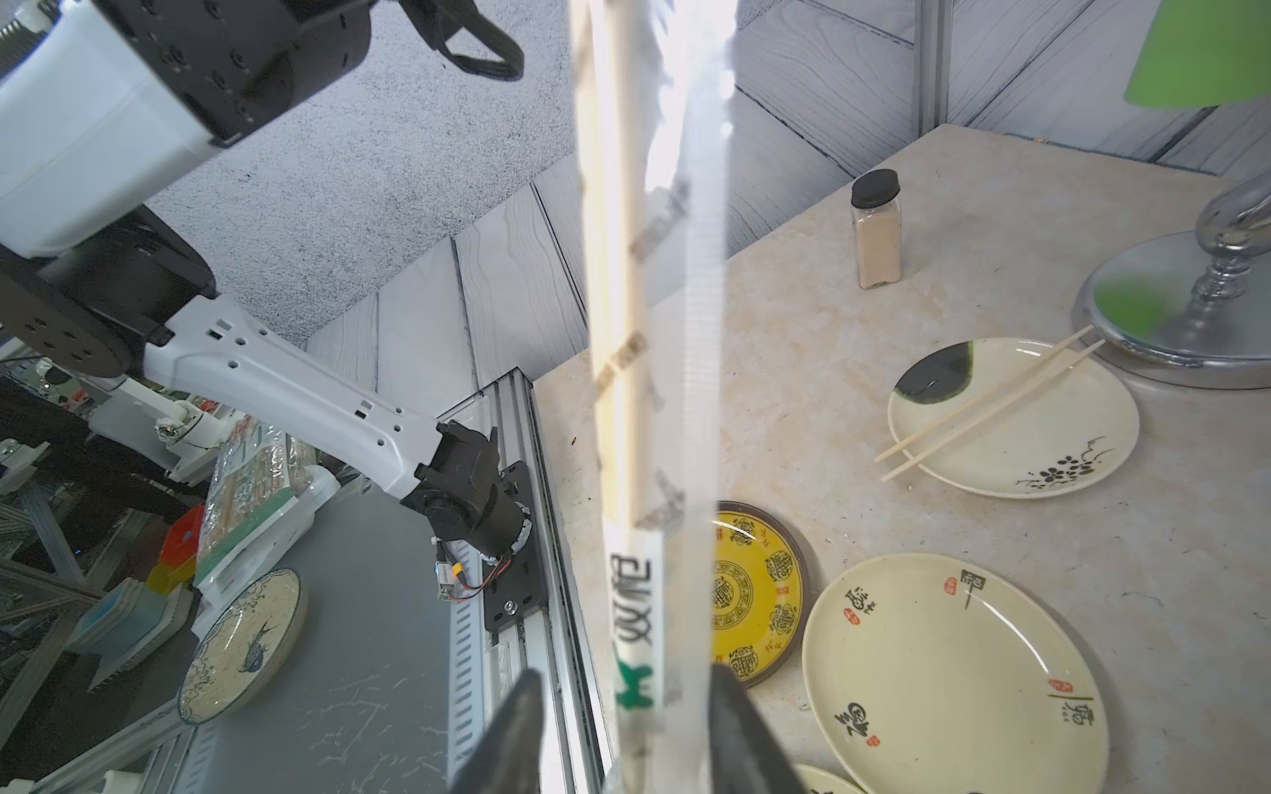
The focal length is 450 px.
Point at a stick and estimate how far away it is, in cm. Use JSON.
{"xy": [1096, 345], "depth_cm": 34.5}
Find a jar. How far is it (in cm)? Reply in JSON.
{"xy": [876, 188], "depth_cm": 43.5}
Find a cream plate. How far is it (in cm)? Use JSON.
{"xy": [955, 699], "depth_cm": 27.2}
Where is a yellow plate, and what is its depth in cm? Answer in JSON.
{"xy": [761, 572], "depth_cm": 36.7}
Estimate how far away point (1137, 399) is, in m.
0.327
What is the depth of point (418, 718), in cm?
42.1
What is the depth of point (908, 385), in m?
0.401
